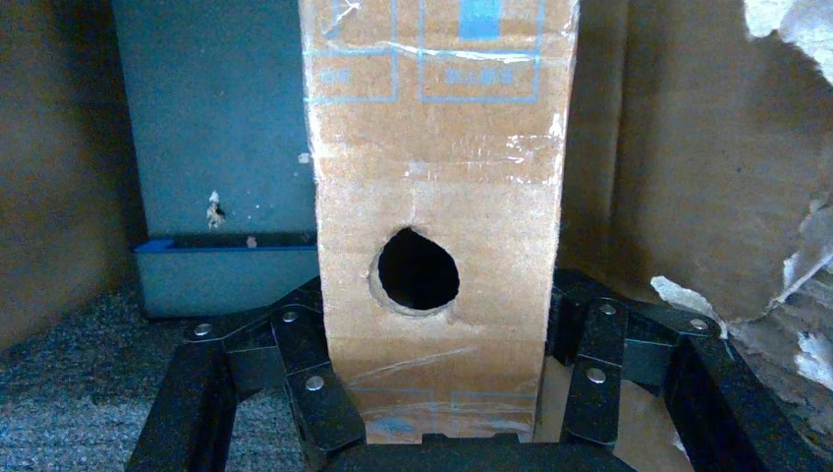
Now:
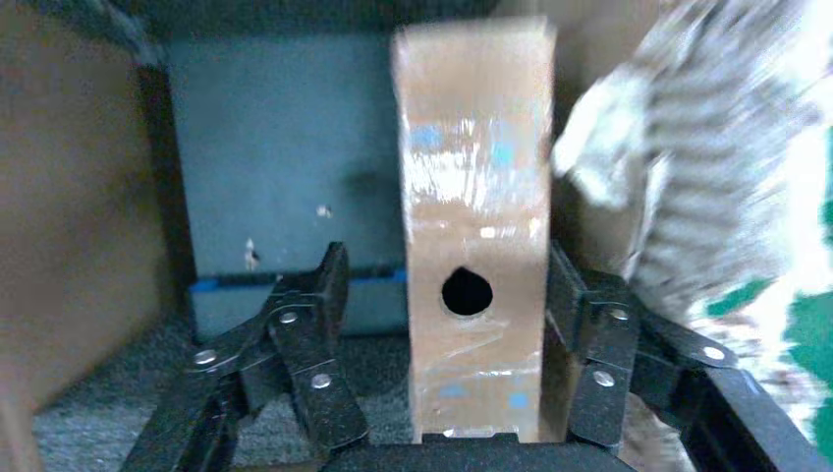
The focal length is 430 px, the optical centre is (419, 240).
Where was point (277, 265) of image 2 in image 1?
[247, 224]
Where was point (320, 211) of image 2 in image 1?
[303, 158]
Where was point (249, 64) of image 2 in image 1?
out of view
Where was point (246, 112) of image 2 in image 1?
[209, 25]
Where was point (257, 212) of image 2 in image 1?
[224, 157]
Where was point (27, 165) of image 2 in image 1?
out of view
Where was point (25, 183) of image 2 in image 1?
out of view
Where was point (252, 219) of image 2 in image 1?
[218, 166]
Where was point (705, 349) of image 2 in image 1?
on the gripper
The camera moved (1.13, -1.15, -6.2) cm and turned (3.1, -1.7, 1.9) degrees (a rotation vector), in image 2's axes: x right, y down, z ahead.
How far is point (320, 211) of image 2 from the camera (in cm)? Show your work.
In image 1: (303, 158)
Lens distortion: small
Without the rotation = (303, 158) rotated by (-3.1, 1.7, -1.9) degrees = (315, 186)
Parallax in y = 186 − 211 = -25 px
Pixels from centre = 186 − 240 = -54 px
Depth = (focal length × move down − pixels from centre × move ahead) / parallax = (430 × (-1.15) − (-54) × (-6.2)) / (-25) = (-494.5 − 334.8) / (-25) = -829.3 / (-25) = 33.2 cm
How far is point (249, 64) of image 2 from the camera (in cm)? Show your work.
In image 1: out of view, so can't triangulate
Estimated depth ≈ 30.8 cm
